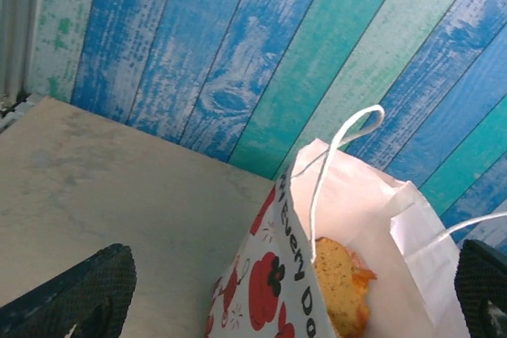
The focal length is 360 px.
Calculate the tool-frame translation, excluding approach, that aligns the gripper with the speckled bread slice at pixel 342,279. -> right: 4.8 centimetres, then down: 21.5 centimetres
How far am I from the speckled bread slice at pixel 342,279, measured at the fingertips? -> 28.7 centimetres
